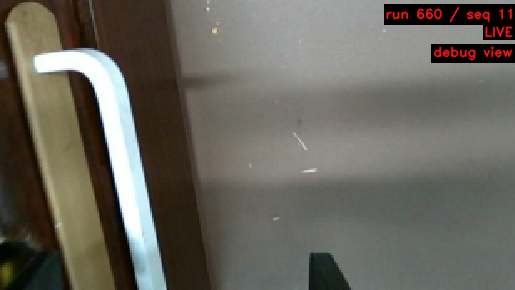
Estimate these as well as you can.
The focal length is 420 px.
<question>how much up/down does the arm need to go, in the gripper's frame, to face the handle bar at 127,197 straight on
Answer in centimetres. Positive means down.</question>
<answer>-2.3</answer>
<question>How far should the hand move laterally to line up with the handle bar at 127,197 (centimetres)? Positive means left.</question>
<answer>2.4</answer>
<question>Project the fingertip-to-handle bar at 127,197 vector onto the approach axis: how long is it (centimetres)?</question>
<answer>0.9</answer>
